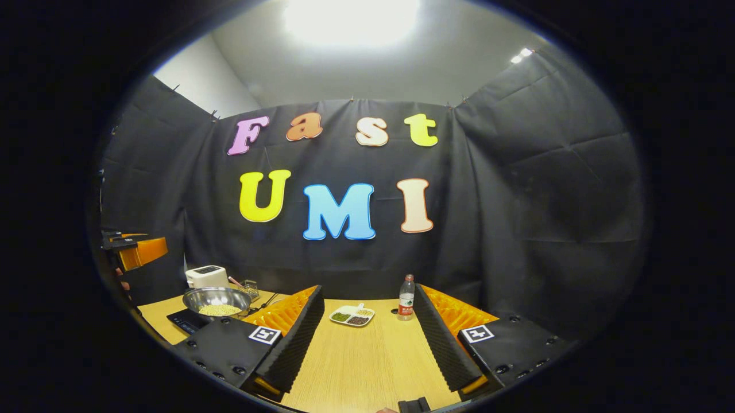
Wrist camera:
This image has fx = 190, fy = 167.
Prompt: Of the spot at pixel [300, 213] and the spot at pixel [306, 91], is the latter farther from the camera?
Response: Yes

Prompt: What's the depth of the spot at pixel [329, 295] in this frame (inches)?
Response: It's roughly 33.4 inches from the lens.

Prompt: Identify the one closer to the camera: the spot at pixel [525, 187] or the spot at pixel [297, 189].
Response: The spot at pixel [525, 187] is the nearer one.

Prompt: In three-dimensional space, how far apart are the spot at pixel [525, 187] and the spot at pixel [226, 170] (inches)?
Response: They're about 64.4 inches apart.

Prompt: Where along the depth axis is the spot at pixel [226, 170], counting from the camera (inches)?
Response: Roughly 35.7 inches.

Prompt: Could you estimate how far the spot at pixel [254, 246] is from the camera (inches)?
Response: Roughly 34.2 inches.

